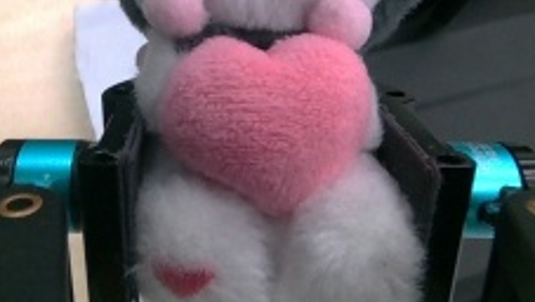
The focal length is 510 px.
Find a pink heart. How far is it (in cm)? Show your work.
Pixel: (262, 123)
Edge pixels: (185, 59), (354, 157)
Span in the image = √((354 − 185)² + (157 − 59)²) = 195 px
Actual span ≈ 2.3 cm
Distance = focal length × actual span ÷ span in the image = 510 × 2.3 ÷ 195 = 6.0 cm
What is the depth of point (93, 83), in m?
0.286
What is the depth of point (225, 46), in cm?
6.2
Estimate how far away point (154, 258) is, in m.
0.061
